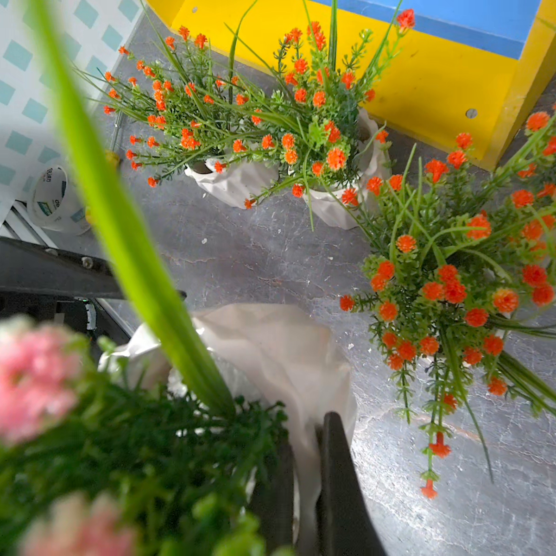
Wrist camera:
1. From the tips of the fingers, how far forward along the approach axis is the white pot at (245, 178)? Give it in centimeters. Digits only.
27.6
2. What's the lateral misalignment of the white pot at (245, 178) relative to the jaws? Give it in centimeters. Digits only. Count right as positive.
-5.9
